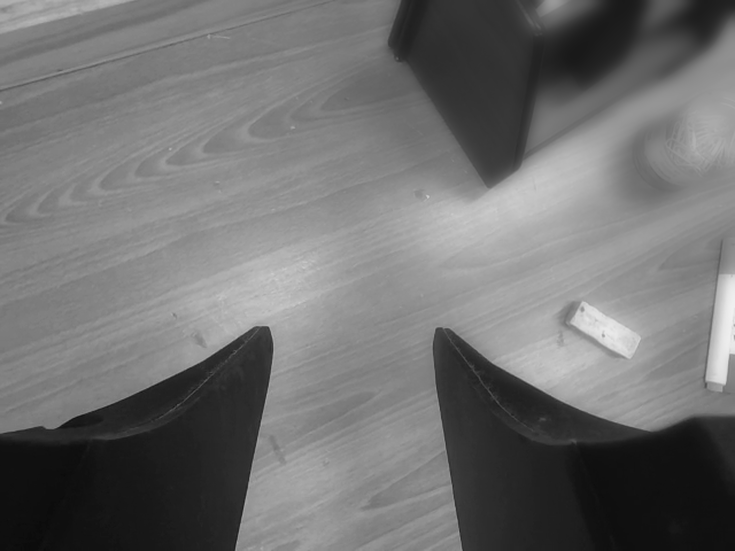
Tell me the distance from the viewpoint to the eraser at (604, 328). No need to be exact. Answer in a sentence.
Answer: The depth of the eraser at (604, 328) is 334 mm.
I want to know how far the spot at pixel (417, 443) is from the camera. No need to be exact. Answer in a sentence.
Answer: The distance between the lens and the spot at pixel (417, 443) is 326 mm.
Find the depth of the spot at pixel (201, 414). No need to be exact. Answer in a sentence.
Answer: Relative to the camera, the spot at pixel (201, 414) sits at a depth of 89 mm.
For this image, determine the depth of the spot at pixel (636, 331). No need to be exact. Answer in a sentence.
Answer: The spot at pixel (636, 331) has a depth from the camera of 349 mm.
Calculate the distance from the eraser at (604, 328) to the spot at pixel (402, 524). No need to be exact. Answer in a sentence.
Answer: The direct distance between the eraser at (604, 328) and the spot at pixel (402, 524) works out to 206 mm.
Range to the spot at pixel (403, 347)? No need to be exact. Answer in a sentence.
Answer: Looking through the camera, the spot at pixel (403, 347) is about 331 mm away.
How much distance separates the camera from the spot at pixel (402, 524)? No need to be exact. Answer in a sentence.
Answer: The depth at the spot at pixel (402, 524) is 320 mm.
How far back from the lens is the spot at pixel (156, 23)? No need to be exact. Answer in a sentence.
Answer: The spot at pixel (156, 23) is at a depth of 311 mm.
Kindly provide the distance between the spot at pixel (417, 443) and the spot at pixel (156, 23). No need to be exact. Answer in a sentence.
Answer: The spot at pixel (156, 23) lies at a distance from the spot at pixel (417, 443) of about 350 mm.
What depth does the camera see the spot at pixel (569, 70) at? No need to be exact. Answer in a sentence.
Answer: The z-distance from the camera to the spot at pixel (569, 70) is 312 mm.
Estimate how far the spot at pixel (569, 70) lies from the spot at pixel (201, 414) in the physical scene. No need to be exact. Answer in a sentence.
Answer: Measured point to point, the spot at pixel (201, 414) and the spot at pixel (569, 70) are 331 mm apart.
